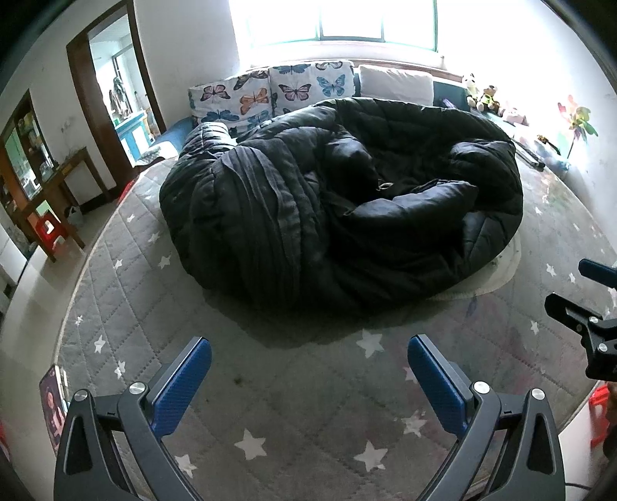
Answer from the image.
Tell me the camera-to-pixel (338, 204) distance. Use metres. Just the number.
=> 0.215
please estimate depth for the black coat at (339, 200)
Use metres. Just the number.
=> 0.218
